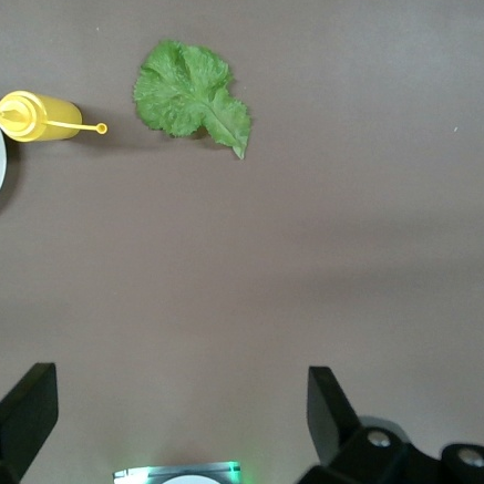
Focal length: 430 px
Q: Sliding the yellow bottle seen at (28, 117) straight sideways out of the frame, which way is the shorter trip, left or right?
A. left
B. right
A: A.
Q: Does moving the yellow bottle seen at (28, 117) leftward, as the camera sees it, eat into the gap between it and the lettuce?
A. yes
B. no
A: B.
